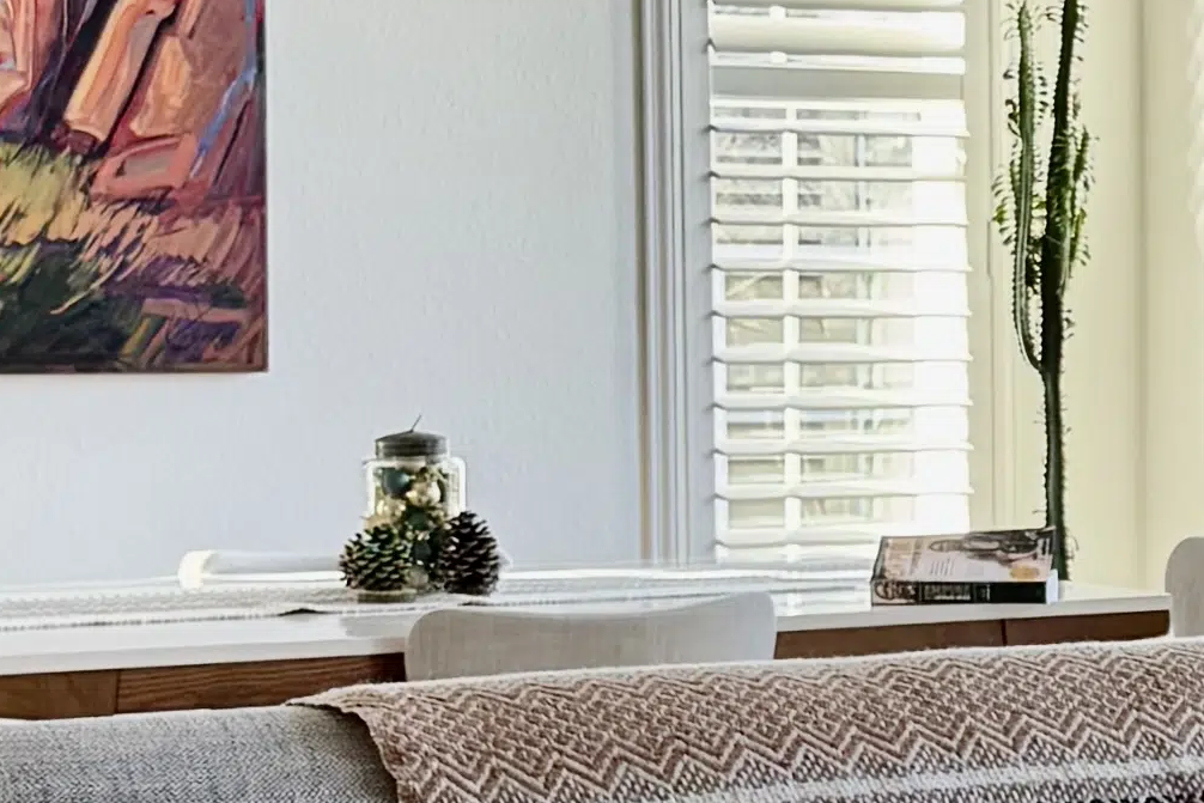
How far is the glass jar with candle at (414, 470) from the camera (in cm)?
429.7
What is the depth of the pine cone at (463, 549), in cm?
425.8
